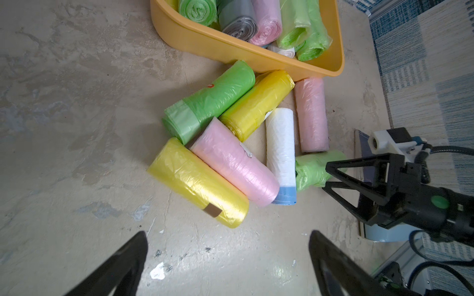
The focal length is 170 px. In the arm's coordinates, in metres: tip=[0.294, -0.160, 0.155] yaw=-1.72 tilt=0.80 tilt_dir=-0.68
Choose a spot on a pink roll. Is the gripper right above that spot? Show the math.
Pink roll: pixel (218, 148)
Spot straight below the gripper: (179, 204)
Offset right in the picture ≈ 0.031 m
Offset up in the picture ≈ 0.064 m
Picture right, in the arm's axes = (cos(yaw), sin(yaw)) = (cos(-1.72), sin(-1.72)) = (-0.149, -0.989)
Picture up, in the arm's axes = (-sin(yaw), cos(yaw)) = (0.989, -0.149)
Move = offset right × picture right + offset up × picture up = 0.031 × (-0.149, -0.989) + 0.064 × (0.989, -0.149) = (0.059, -0.040) m
Goal = tip + move = (0.294, -0.160) + (0.059, -0.040) = (0.353, -0.200) m
Length of the move = √(0.059² + (-0.040)²) = 0.071 m
Lined up (within 0.02 m)? 0.071 ≥ 0.02, so no
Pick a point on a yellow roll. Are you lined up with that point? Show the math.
Yellow roll: pixel (176, 168)
Spot straight below the gripper: (179, 204)
Offset right in the picture ≈ -0.014 m
Offset up in the picture ≈ 0.041 m
Picture right, in the arm's axes = (cos(yaw), sin(yaw)) = (cos(-1.72), sin(-1.72)) = (-0.149, -0.989)
Picture up, in the arm's axes = (-sin(yaw), cos(yaw)) = (0.989, -0.149)
Move = offset right × picture right + offset up × picture up = -0.014 × (-0.149, -0.989) + 0.041 × (0.989, -0.149) = (0.043, 0.008) m
Goal = tip + move = (0.294, -0.160) + (0.043, 0.008) = (0.337, -0.152) m
Length of the move = √(0.043² + 0.008²) = 0.044 m
Lined up (within 0.02 m)? 0.044 ≥ 0.02, so no
